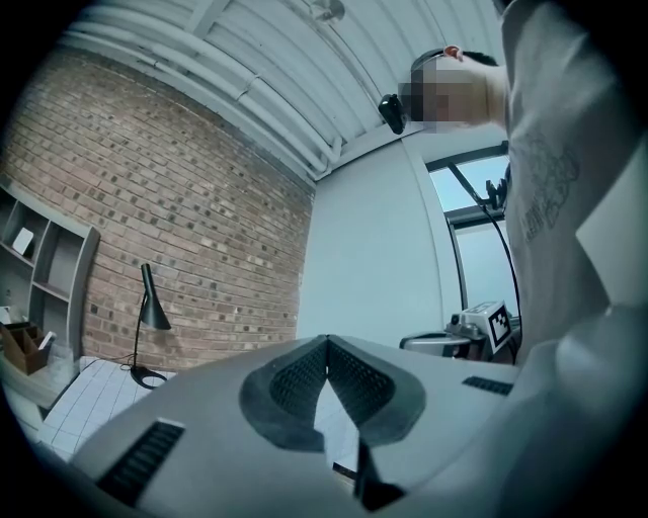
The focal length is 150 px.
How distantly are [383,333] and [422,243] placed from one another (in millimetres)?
587

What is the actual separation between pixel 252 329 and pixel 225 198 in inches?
36.32

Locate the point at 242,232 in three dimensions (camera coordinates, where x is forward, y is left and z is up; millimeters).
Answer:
(1003, 568, 185)

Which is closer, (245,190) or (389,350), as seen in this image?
(389,350)

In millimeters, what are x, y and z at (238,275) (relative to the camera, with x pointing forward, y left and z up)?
(933, 557, -114)

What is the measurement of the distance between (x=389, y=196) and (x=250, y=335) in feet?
4.700

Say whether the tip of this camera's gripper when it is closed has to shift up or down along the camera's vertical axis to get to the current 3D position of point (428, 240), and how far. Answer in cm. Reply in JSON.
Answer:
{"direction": "up", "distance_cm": 16.3}

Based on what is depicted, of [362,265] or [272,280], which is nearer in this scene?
[362,265]

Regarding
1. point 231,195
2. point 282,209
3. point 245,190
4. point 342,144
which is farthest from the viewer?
point 342,144

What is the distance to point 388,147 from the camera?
1292mm

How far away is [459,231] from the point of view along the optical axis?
92.2 centimetres

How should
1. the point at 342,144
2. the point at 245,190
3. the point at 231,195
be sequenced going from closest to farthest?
the point at 231,195, the point at 245,190, the point at 342,144

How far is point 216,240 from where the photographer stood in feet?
2.791

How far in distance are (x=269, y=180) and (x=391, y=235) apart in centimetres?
112.0

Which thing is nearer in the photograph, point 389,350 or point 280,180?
point 389,350

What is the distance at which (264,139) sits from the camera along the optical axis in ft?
3.919

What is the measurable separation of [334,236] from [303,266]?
404mm

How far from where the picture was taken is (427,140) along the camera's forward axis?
105.5cm

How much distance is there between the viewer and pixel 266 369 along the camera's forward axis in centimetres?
6.1

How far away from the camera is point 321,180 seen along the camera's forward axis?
1776 millimetres

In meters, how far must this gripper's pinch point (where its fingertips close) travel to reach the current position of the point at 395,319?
0.848

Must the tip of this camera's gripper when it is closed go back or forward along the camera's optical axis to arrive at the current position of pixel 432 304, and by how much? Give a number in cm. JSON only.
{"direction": "forward", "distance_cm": 58.6}

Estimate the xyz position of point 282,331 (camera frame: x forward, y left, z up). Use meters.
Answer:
(1.126, 0.316, -0.578)

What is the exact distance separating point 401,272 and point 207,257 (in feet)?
3.848

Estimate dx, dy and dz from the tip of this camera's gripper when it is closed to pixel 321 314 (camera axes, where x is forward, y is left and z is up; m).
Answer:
(1.016, 0.020, -0.372)

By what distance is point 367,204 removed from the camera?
121.2 centimetres

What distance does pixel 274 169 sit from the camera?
1.316 metres
